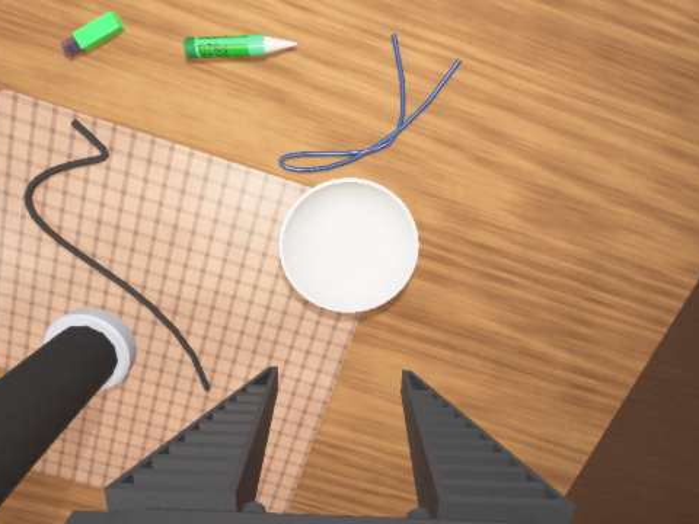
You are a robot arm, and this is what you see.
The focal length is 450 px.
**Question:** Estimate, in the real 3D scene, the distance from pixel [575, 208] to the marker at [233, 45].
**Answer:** 34.6 cm

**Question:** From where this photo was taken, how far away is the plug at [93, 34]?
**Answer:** 37.0 cm

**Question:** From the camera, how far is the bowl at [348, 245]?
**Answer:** 43.7 cm

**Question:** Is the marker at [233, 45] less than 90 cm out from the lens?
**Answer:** Yes

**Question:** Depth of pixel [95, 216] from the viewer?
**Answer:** 42.8 cm

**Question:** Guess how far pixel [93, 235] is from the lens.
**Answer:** 43.3 cm

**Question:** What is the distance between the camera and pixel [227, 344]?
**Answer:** 47.2 cm

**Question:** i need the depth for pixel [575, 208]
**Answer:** 43.7 cm

